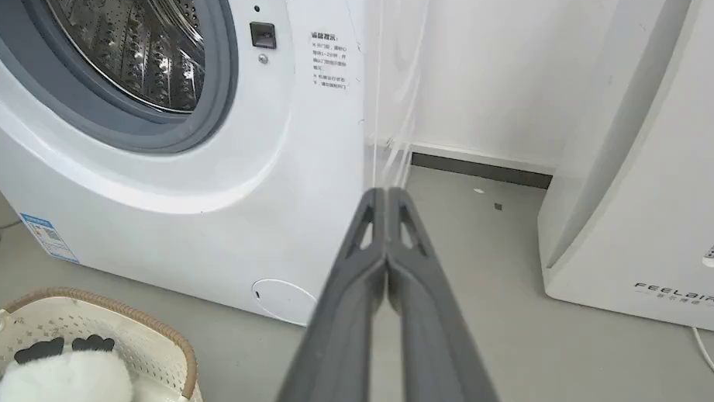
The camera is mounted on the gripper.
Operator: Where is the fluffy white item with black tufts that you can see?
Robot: In the basket
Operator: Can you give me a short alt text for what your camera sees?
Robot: A gripper points down at a grey floor between an open front-loading washing machine and a white appliance, with a basket at lower left.
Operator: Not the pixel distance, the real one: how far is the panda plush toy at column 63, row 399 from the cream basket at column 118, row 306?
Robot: 0.113m
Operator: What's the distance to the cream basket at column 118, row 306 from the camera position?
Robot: 0.507m
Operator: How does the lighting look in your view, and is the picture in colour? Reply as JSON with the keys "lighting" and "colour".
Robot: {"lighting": "bright", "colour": true}
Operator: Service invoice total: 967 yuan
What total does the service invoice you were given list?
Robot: The service invoice lists a total of 967 yuan.
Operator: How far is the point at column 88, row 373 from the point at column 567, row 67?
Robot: 0.920m
